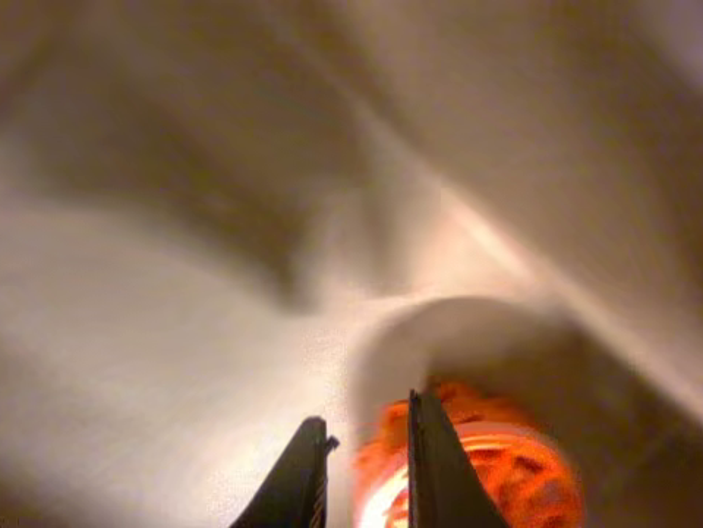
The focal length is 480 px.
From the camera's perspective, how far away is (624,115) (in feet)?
0.374

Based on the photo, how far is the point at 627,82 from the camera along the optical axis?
11.2cm

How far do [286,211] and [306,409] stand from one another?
0.053 m

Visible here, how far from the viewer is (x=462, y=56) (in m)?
0.107

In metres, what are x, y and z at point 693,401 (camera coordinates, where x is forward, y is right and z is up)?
(0.138, 0.099, -0.040)

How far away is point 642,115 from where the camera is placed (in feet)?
0.375

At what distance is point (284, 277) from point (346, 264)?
0.015 metres

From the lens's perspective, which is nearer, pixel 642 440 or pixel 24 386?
pixel 24 386

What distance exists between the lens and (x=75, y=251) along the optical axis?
108mm

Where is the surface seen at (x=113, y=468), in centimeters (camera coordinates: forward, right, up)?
(12.4, -6.3, -5.4)

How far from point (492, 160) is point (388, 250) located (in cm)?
3.3

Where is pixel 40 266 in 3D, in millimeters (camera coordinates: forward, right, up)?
(108, -72, -1)

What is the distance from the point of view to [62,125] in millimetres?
101

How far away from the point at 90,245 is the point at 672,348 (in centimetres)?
15.4

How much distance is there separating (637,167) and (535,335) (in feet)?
0.160

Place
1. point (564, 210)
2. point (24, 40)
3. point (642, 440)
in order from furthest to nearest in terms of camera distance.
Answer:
point (642, 440)
point (564, 210)
point (24, 40)

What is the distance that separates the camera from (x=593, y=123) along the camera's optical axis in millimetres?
114

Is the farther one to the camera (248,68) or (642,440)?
(642,440)

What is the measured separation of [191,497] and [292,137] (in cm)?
10.0

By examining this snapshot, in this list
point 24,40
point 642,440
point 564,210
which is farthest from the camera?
point 642,440

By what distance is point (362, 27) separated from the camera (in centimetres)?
10.3

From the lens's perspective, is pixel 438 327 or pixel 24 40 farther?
pixel 438 327

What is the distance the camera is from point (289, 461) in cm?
7.5
